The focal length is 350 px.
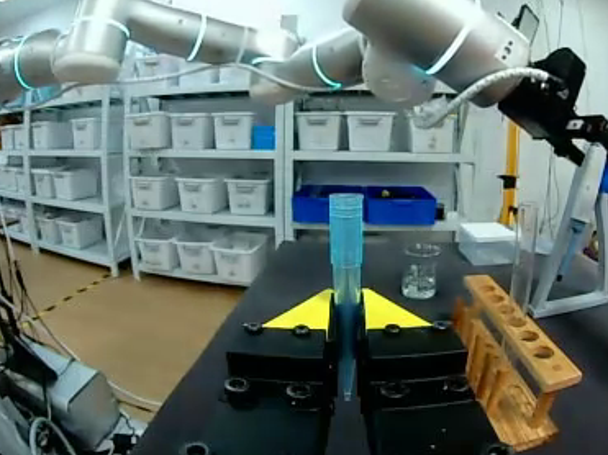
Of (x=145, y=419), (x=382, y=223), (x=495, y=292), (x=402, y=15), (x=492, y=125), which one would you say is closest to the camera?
(x=402, y=15)

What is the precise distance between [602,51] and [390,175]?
232.2 cm

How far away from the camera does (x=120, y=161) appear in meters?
2.55

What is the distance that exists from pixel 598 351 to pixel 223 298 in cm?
212.6

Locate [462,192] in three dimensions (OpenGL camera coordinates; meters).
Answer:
(1.097, 0.222, -2.212)

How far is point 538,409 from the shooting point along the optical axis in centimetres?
21.9

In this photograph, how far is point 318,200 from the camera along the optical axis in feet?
6.58

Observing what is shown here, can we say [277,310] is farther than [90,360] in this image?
No

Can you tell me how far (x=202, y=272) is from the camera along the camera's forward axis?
2.28 m

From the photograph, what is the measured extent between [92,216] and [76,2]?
2.33 metres

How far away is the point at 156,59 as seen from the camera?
204.0 cm

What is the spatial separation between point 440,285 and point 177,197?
2.17m

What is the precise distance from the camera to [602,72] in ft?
6.36

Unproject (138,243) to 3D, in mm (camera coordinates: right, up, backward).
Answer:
(-1208, -152, -2328)

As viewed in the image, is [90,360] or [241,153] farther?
[241,153]

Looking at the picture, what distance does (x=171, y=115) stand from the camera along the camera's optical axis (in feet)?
6.94

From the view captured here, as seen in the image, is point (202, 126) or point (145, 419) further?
point (202, 126)

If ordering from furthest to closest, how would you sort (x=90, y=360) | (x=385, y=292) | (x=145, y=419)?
1. (x=90, y=360)
2. (x=145, y=419)
3. (x=385, y=292)

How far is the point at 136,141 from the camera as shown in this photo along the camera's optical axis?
6.869ft

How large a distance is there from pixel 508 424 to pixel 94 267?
3043 millimetres

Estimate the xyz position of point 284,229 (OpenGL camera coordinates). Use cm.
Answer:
(-12.1, -1.6, -213.2)

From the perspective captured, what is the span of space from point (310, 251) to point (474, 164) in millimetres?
1503

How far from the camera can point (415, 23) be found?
26.1 cm
